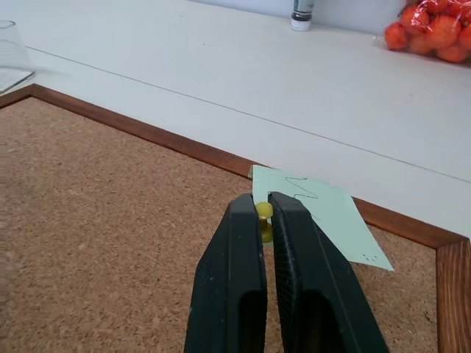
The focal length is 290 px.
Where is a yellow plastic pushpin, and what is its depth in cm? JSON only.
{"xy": [263, 207], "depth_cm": 9.2}
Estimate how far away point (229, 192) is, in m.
0.195
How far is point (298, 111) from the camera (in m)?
0.304
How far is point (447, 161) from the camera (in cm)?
25.1
